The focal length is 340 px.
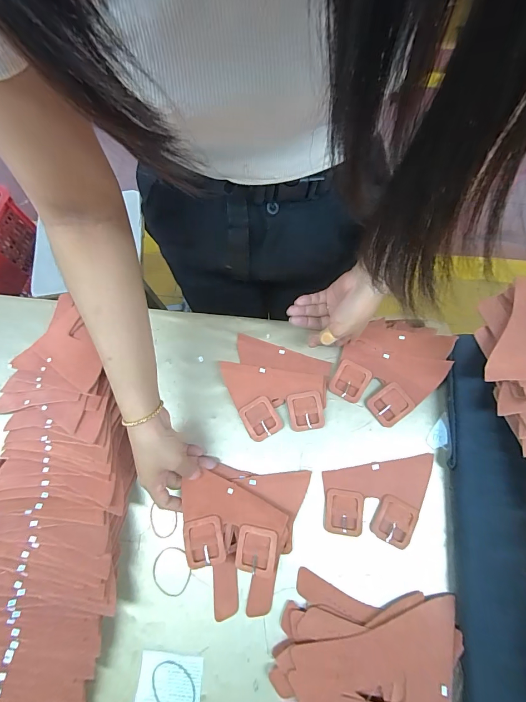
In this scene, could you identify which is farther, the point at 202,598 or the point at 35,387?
the point at 35,387

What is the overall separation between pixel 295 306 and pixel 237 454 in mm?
216

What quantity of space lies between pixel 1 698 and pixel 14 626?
0.07m

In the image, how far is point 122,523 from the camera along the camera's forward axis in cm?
43.0

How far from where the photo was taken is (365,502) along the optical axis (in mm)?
431

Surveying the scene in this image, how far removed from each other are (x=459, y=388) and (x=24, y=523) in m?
0.56

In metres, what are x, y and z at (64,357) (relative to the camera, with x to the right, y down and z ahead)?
(-0.282, 0.009, 0.482)

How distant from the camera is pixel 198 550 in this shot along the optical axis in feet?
1.31

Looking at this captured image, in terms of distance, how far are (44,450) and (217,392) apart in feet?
0.75

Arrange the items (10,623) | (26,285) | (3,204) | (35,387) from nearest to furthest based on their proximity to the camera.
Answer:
1. (10,623)
2. (35,387)
3. (3,204)
4. (26,285)

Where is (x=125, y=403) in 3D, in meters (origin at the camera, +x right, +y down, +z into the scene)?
(-0.144, 0.055, 0.357)

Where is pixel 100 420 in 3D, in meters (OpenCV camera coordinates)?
(-0.208, 0.088, 0.433)

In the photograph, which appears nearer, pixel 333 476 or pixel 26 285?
pixel 333 476

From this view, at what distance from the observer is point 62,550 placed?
15.05 inches

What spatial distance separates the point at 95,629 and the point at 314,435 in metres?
0.33

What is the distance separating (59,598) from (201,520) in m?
0.17

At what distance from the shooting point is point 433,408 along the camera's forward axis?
0.47 m

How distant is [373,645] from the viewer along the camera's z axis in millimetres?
376

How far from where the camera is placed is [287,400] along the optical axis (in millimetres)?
470

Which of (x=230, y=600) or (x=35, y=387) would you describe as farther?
(x=35, y=387)

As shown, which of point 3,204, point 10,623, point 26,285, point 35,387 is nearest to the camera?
point 10,623

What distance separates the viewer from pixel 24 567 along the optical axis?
37.5cm

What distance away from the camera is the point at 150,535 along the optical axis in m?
0.43
